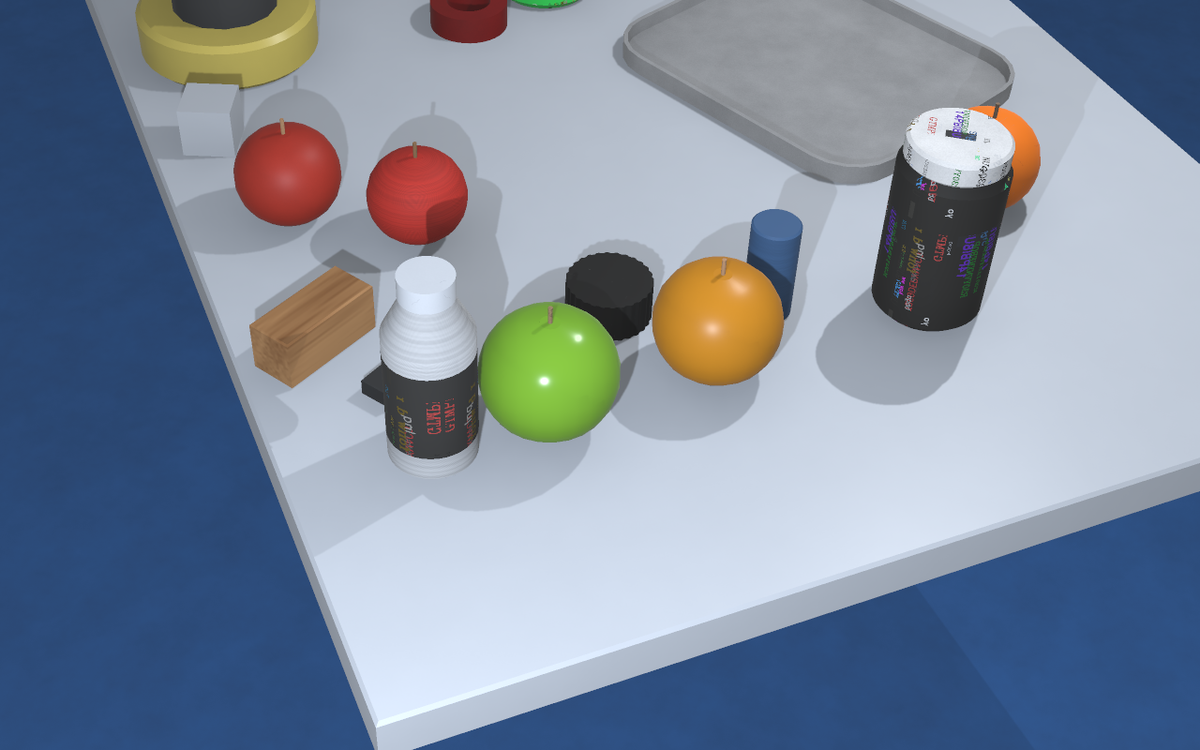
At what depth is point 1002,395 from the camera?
941 millimetres

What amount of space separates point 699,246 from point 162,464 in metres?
1.083

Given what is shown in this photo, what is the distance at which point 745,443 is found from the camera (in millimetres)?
905

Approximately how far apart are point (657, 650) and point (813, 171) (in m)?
0.404

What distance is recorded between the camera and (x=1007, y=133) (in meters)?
0.921

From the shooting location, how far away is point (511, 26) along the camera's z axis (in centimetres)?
121.7

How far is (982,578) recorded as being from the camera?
1.848 meters

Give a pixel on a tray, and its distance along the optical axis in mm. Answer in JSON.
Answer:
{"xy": [816, 74], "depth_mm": 1178}

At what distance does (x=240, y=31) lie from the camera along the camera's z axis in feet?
3.716

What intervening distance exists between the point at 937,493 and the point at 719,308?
0.152m

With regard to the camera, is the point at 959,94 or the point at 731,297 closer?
the point at 731,297

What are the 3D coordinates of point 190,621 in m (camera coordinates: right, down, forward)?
(-0.437, 0.263, 1.764)

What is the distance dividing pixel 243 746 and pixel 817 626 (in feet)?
2.020

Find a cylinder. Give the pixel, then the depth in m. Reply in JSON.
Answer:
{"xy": [776, 250], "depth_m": 0.941}

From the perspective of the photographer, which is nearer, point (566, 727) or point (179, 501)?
point (566, 727)

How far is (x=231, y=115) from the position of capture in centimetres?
106.6

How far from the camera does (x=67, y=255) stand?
7.246 ft

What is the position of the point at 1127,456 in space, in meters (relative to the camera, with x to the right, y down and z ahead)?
(0.290, 0.045, 0.908)

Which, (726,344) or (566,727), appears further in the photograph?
(566,727)
